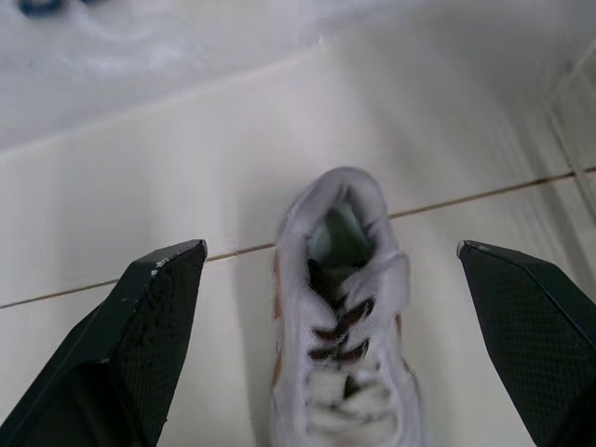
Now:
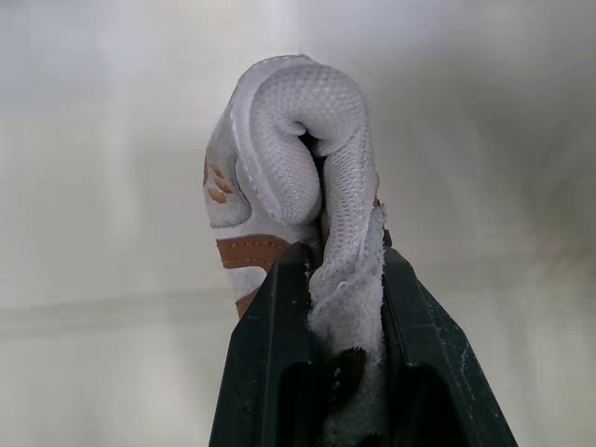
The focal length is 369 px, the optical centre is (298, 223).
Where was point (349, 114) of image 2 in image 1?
moved
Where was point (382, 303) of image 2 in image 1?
on the gripper
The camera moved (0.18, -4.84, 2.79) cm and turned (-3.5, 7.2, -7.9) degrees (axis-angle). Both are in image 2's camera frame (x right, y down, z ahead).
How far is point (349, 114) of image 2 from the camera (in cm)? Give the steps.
In image 1: it moved, so can't triangulate
Depth by eye ~ 6.9 cm
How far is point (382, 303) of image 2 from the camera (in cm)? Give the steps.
In image 1: it moves with the camera, so can't triangulate
Depth by eye ~ 6.6 cm
